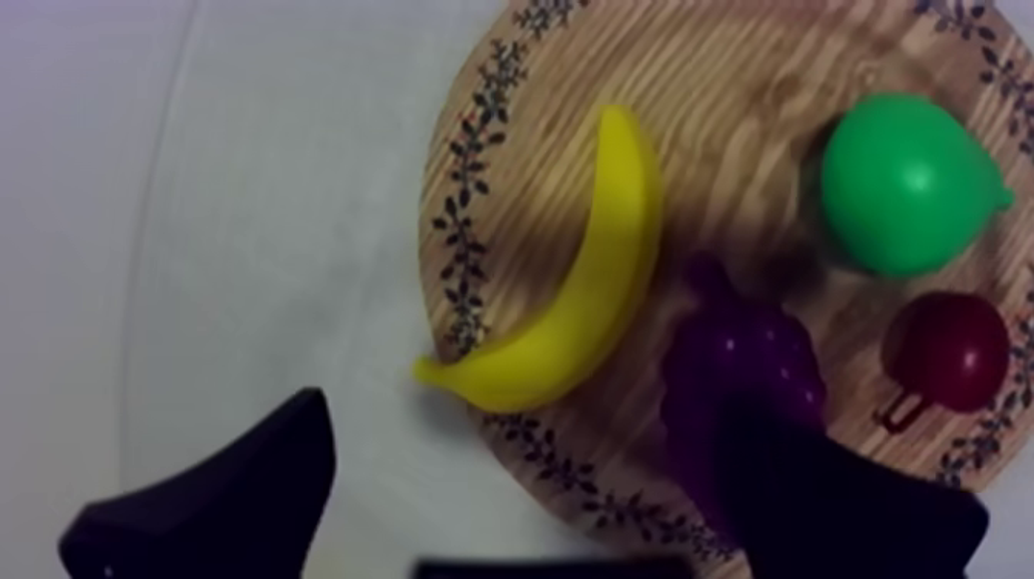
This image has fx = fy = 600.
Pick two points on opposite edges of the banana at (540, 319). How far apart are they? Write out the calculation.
Actual size ≈ 13.9 cm
Edge pixels: (477, 407), (656, 159)
Apparent size = √((656 - 477)² + (407 - 159)²) = 306 px
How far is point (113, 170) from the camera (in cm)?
35.0
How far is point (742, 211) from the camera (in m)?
0.25
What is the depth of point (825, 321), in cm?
24.8
